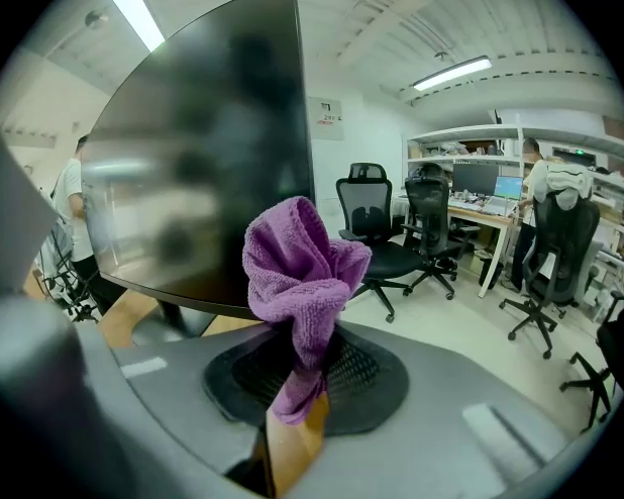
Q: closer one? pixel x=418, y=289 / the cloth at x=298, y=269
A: the cloth at x=298, y=269
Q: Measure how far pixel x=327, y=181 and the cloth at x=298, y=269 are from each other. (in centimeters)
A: roughly 190.0 cm
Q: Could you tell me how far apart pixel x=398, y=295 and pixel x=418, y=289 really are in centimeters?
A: roughly 23.9 cm
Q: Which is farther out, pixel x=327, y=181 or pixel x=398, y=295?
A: pixel x=327, y=181
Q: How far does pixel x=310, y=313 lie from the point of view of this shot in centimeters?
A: roughly 7.4 cm
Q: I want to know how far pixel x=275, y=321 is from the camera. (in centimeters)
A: roughly 8.5 cm
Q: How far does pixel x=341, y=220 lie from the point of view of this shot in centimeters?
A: roughly 202.2 cm
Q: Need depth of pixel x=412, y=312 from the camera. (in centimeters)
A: roughly 105.5 cm
